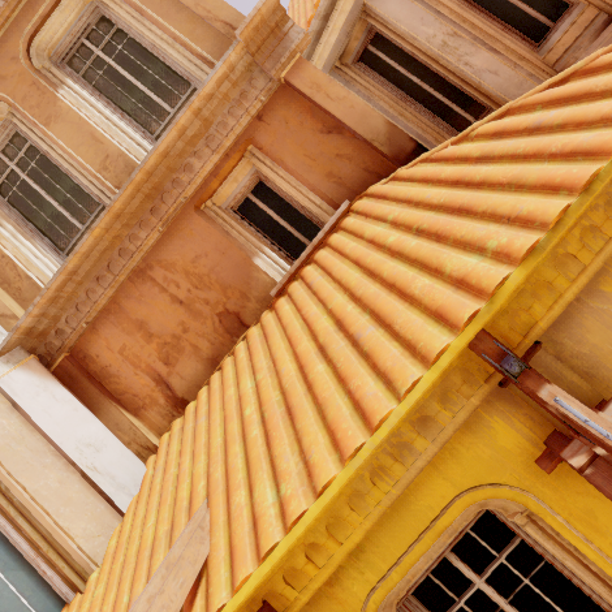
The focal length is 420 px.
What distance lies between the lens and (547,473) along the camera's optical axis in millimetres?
3006

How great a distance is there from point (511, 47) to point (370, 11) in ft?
7.42

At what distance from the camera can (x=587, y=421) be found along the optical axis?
249cm

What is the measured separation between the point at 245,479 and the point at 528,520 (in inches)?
83.5

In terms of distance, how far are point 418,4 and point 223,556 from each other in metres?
7.34

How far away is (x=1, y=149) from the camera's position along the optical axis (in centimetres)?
609

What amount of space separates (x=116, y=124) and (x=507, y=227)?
5.34m

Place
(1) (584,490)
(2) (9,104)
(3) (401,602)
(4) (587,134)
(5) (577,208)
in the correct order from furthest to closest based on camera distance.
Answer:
(2) (9,104)
(3) (401,602)
(1) (584,490)
(4) (587,134)
(5) (577,208)

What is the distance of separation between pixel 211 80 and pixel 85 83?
2.50 metres

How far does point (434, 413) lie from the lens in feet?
9.95

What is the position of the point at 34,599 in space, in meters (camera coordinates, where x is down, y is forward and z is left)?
(3.20, 4.79, 3.00)

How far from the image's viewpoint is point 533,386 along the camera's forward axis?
274 cm

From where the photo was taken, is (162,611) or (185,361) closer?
(162,611)

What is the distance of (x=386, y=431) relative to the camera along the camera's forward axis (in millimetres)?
2631

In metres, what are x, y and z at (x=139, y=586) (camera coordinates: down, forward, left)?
(2.38, 3.78, 1.44)

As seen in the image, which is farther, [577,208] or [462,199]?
[462,199]

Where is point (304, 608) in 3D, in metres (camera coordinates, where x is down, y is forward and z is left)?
(2.26, 3.41, 0.03)

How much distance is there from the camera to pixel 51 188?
6066mm

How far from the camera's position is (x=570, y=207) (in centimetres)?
245

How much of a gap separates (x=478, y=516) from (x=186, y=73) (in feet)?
20.3

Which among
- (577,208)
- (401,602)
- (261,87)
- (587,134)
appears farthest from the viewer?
(261,87)

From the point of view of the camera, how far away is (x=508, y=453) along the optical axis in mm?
3197

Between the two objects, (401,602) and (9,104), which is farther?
(9,104)
